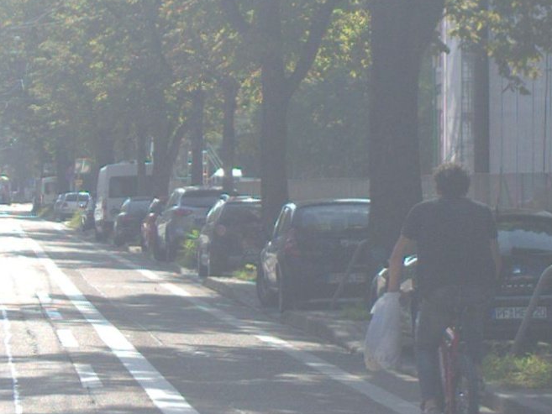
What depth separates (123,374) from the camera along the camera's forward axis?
76.8 feet

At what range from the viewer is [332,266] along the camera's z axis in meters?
38.2

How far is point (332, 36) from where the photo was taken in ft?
156

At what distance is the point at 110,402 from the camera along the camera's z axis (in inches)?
801

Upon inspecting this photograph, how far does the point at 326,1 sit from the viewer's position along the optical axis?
47.6 metres
